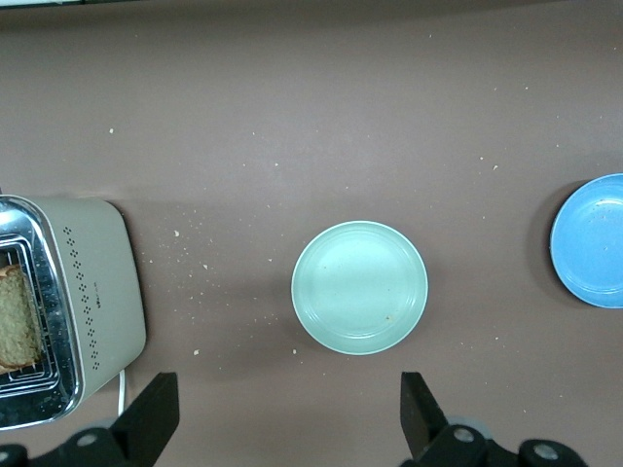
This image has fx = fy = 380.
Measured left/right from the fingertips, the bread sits 12 inches left.
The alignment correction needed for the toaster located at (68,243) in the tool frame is 10 inches left and 1 inch up.
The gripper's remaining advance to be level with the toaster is 10 inches.
